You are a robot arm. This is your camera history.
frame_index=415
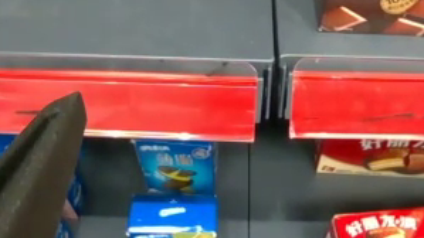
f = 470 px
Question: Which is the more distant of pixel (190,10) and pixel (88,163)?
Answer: Pixel (88,163)

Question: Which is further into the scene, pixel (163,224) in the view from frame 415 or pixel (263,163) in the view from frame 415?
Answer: Pixel (263,163) in the view from frame 415

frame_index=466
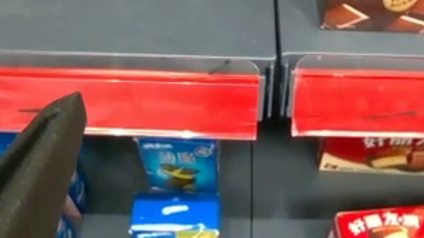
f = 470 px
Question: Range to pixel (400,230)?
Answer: About 521 mm

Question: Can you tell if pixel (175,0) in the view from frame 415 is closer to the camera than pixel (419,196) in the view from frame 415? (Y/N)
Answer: Y

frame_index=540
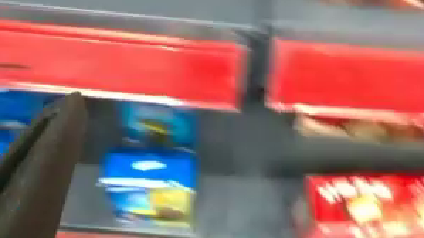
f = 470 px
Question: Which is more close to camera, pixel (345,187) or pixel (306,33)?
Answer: Pixel (306,33)

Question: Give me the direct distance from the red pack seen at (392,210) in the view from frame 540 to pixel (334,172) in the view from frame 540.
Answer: About 142 mm

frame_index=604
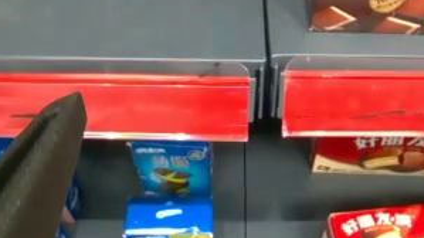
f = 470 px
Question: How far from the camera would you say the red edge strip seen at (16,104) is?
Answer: About 283 mm

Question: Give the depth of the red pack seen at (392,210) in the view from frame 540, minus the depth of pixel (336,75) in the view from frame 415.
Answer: 270 mm

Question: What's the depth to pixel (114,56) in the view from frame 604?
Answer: About 277 mm

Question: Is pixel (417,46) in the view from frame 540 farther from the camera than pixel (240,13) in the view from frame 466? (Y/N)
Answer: N

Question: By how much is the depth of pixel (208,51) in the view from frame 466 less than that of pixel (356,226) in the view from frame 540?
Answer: 254 mm

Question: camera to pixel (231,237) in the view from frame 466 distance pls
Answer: About 640 mm

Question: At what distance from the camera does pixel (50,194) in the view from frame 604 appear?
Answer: About 101 mm

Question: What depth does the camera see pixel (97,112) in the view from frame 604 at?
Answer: About 282 mm

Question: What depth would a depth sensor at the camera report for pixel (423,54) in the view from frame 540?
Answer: About 247 mm

